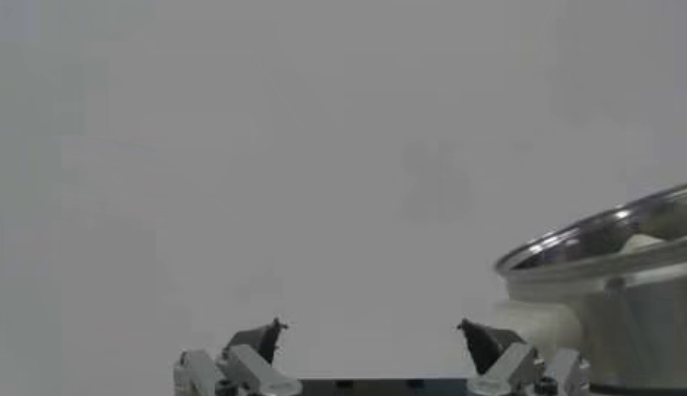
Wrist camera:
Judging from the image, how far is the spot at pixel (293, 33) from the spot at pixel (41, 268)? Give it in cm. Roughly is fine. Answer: About 43 cm.
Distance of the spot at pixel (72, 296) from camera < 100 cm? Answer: Yes.
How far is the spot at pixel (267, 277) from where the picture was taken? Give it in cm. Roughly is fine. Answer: About 60 cm.
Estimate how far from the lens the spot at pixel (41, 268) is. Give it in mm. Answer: About 589 mm.
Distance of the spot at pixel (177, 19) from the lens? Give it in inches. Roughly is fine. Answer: About 24 in.
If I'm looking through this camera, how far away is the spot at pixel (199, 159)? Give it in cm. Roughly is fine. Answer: About 60 cm.
